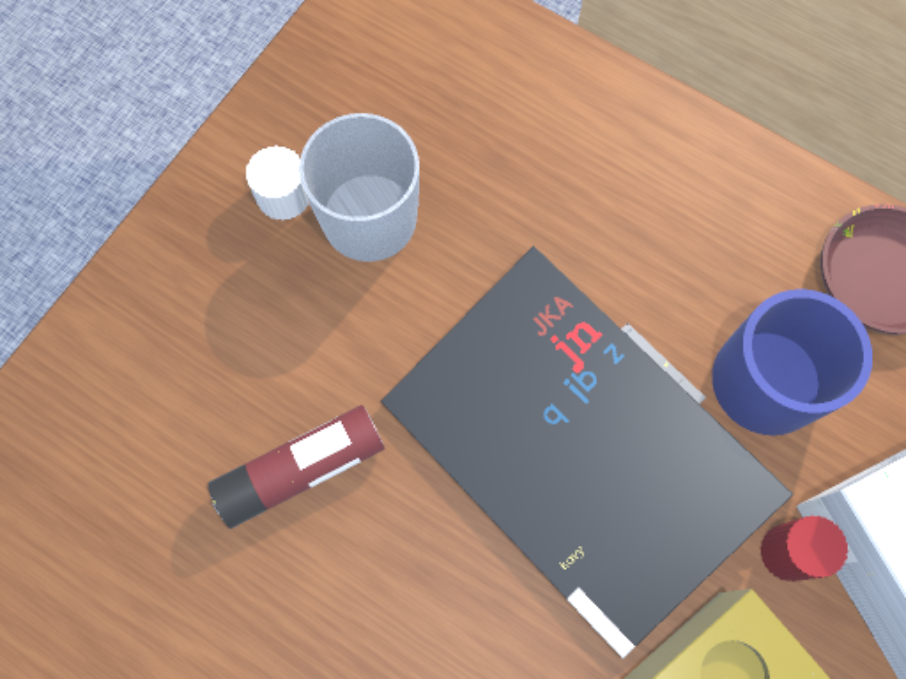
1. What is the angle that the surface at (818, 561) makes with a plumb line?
90 deg
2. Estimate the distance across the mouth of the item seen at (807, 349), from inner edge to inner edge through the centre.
43 mm
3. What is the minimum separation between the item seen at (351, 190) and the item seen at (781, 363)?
141 mm
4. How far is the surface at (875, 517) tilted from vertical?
90 deg
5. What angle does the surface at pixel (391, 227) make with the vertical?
3 deg
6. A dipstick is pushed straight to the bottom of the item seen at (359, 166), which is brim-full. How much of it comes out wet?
47 mm
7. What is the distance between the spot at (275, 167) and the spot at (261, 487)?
140 mm
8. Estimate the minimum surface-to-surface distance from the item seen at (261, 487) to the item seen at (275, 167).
97 mm
